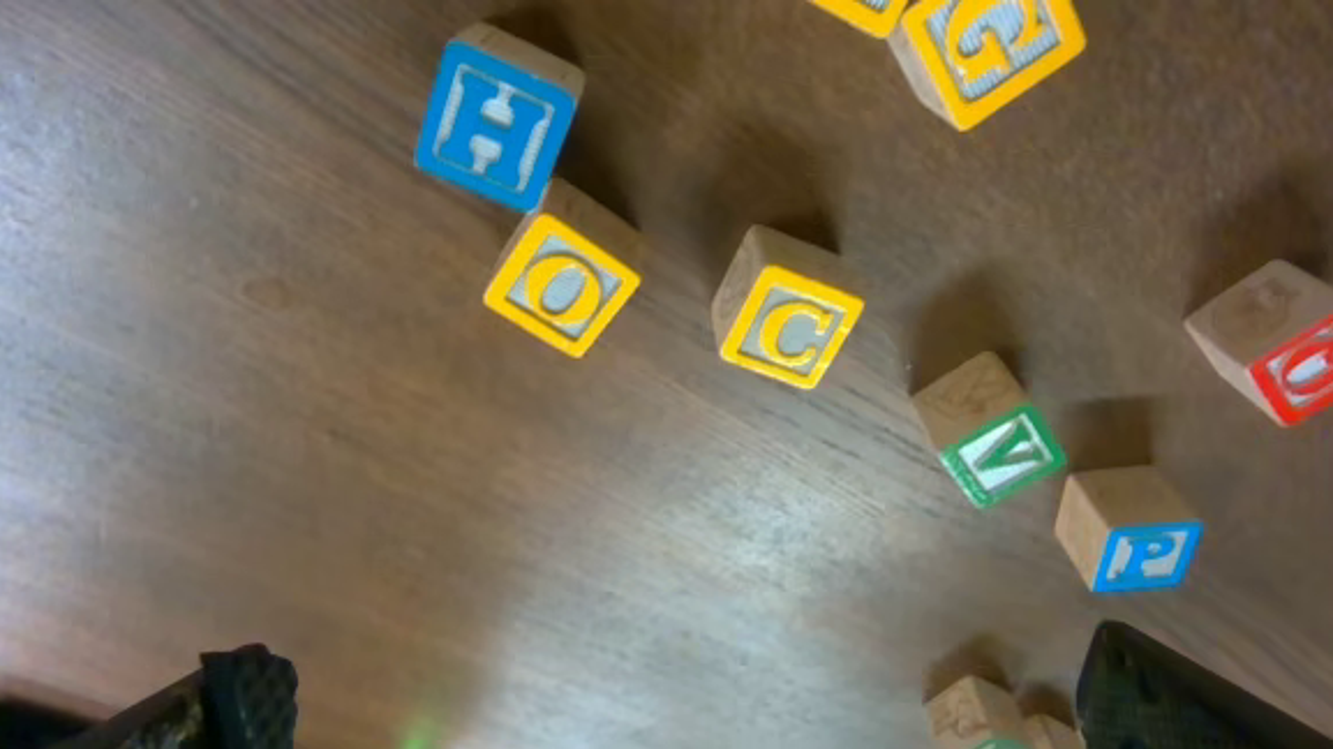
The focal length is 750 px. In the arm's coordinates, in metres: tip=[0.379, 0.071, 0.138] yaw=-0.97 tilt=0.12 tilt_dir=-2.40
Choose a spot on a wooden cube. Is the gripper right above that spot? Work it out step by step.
Wooden cube: pixel (1287, 336)
Where the gripper would land: (656, 255)
Gap right in the picture ~ 0.174 m
Gap up in the picture ~ -0.011 m
Picture right, in the arm's axes = (cos(yaw), sin(yaw)) = (cos(-0.97), sin(-0.97)) = (0.565, -0.825)
Picture up, in the arm's axes = (-sin(yaw), cos(yaw)) = (0.825, 0.565)
Move = gap right * picture right + gap up * picture up = 0.174 * (0.565, -0.825) + (-0.011) * (0.825, 0.565) = (0.089, -0.150) m
Target = tip + move = (0.379, 0.071) + (0.089, -0.150) = (0.468, -0.079) m
Length of the move = sqrt(0.089**2 + (-0.150)**2) = 0.174 m
Lined up (within 0.02 m)? 0.174 >= 0.02, so no
